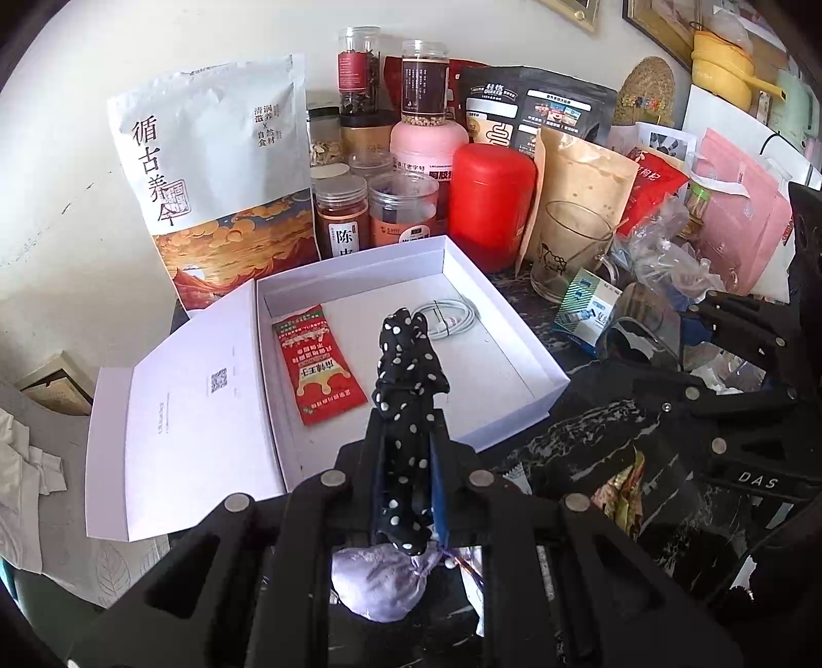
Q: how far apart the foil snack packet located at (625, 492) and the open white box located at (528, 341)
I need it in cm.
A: I get 15.3 cm.
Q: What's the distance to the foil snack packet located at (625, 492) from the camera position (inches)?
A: The depth is 6.1 in.
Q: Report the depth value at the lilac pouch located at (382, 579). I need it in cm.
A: 14.8 cm.
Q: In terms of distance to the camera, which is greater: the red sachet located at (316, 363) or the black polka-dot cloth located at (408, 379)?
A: It's the red sachet.
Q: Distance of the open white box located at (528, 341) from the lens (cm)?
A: Its depth is about 26.3 cm.
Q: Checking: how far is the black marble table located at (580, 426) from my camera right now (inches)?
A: 10.3 in.
